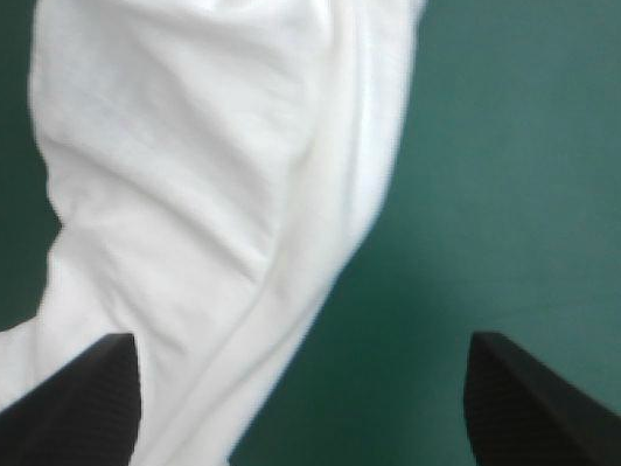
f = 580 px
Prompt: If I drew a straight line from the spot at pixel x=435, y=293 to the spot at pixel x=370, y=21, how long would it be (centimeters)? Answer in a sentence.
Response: distance from the spot at pixel x=435, y=293 to the spot at pixel x=370, y=21 is roughly 11.6 cm

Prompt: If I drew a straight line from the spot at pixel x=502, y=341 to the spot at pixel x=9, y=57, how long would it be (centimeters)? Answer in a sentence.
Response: distance from the spot at pixel x=502, y=341 to the spot at pixel x=9, y=57 is roughly 26.1 cm

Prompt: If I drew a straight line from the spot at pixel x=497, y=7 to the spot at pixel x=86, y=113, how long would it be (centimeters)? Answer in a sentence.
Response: distance from the spot at pixel x=497, y=7 to the spot at pixel x=86, y=113 is roughly 18.1 cm

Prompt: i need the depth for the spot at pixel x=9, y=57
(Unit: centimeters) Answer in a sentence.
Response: The camera sees the spot at pixel x=9, y=57 at a depth of 27.2 cm.

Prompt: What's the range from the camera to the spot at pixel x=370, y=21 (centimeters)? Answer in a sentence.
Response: In this image, the depth of the spot at pixel x=370, y=21 is roughly 23.7 cm.

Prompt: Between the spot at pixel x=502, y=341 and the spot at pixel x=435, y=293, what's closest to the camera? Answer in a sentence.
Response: The spot at pixel x=502, y=341 and the spot at pixel x=435, y=293 differ in depth, and the closer of them is the spot at pixel x=502, y=341.

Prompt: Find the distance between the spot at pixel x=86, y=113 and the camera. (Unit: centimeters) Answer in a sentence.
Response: The spot at pixel x=86, y=113 is at a depth of 25.0 cm.

